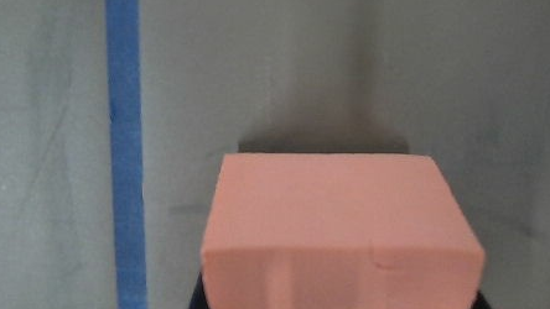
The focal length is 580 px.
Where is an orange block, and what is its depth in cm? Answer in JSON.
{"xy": [343, 257], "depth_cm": 12.2}
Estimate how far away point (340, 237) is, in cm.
12.5
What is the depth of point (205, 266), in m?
0.124
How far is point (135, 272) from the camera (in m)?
0.191
